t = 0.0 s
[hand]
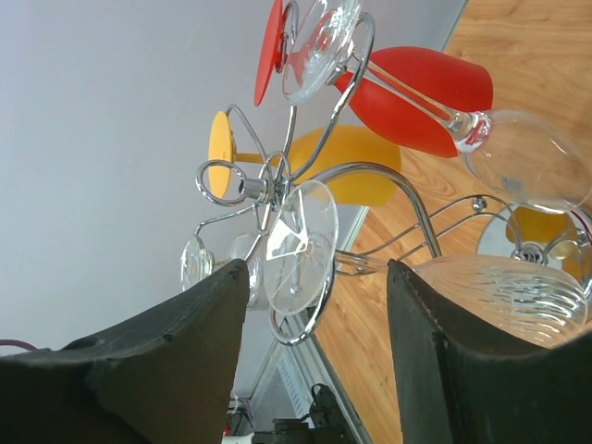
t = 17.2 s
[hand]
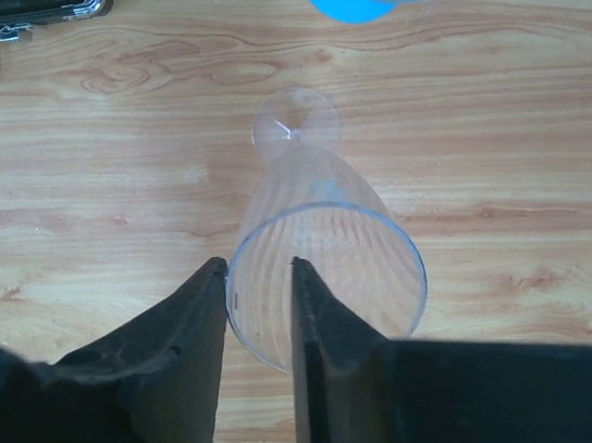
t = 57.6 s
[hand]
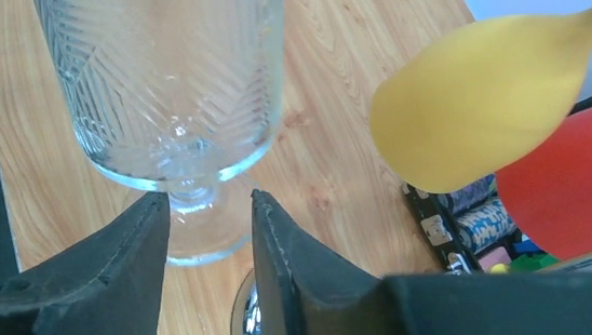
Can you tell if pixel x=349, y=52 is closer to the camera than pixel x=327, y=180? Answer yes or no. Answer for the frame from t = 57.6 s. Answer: No.
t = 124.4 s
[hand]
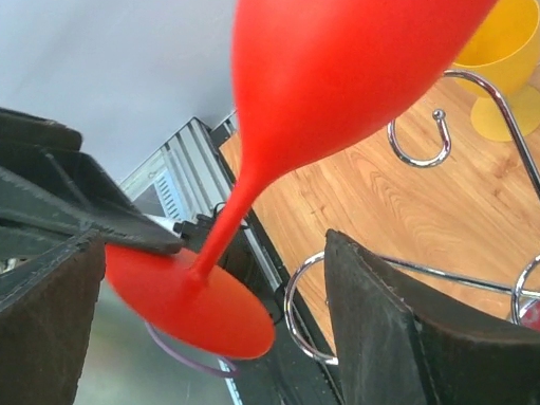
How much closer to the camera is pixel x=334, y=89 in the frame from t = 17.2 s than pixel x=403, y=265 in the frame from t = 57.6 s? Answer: 0.186 meters.
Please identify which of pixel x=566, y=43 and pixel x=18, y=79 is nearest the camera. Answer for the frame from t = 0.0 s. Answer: Pixel x=566, y=43.
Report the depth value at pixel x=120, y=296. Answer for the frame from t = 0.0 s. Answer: 0.725 meters.
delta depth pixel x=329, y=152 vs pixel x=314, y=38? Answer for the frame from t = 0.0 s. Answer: 0.149 meters.
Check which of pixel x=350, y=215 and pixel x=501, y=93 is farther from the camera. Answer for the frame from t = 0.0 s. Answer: Pixel x=350, y=215.
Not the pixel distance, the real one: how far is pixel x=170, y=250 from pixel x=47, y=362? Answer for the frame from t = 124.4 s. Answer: 0.081 meters.
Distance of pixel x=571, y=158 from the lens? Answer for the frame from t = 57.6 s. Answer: 0.294 meters.
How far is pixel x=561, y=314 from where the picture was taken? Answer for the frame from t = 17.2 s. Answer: 0.366 meters.
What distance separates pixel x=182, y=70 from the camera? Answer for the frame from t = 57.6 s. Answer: 0.107 meters.
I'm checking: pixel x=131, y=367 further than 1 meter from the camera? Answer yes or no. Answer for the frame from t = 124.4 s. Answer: No.
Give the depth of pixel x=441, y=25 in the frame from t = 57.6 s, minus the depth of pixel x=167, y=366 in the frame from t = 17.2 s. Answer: 0.639 meters.
